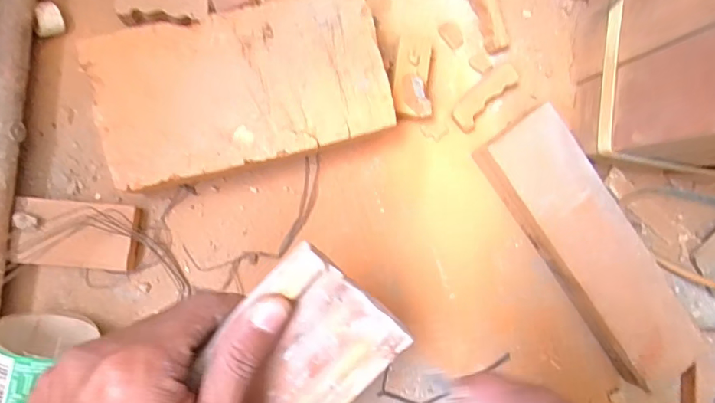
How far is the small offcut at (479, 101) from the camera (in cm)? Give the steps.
Edges: (512, 65), (456, 124)
True size ~ 6.5 cm
Size in pixels = sqrt((512 - 456)**2 + (124 - 65)**2) = 81 px
Focal length ~ 490 px
Depth = focal length * true size / size in pixels = 490 * 6.5 / 81 = 39.3 cm
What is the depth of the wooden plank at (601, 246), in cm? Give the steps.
Edges: (509, 127), (675, 376)
True size ~ 23.7 cm
Size in pixels = sqrt((675 - 509)**2 + (376 - 127)**2) = 299 px
Depth = focal length * true size / size in pixels = 490 * 23.7 / 299 = 38.8 cm
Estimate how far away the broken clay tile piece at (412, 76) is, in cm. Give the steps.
Edges: (412, 34), (411, 117)
True size ~ 6.4 cm
Size in pixels = sqrt((412 - 411)**2 + (117 - 34)**2) = 83 px
Depth = focal length * true size / size in pixels = 490 * 6.4 / 83 = 37.8 cm
